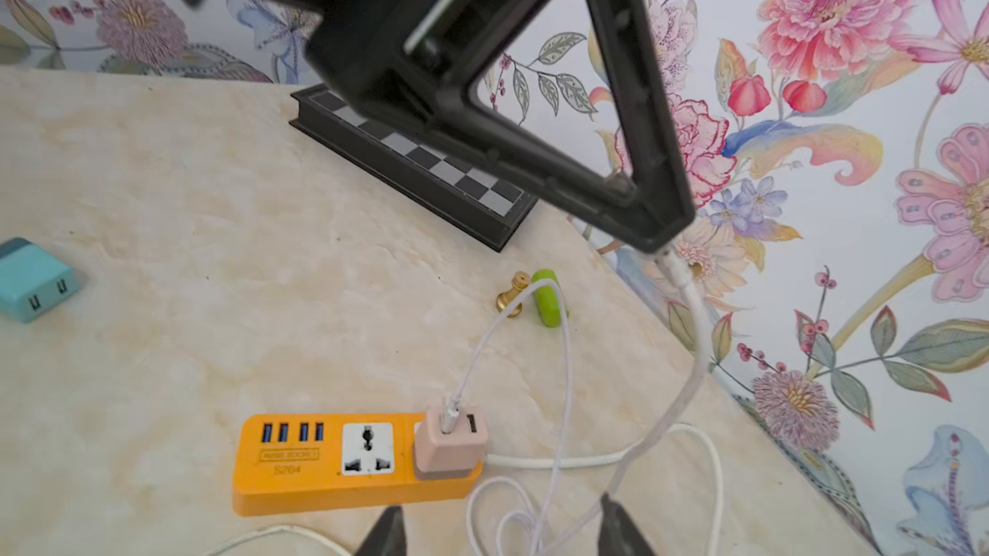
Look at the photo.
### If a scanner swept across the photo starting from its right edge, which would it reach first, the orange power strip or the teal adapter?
the orange power strip

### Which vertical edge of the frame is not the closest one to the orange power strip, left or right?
right

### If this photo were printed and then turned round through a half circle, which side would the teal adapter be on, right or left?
right

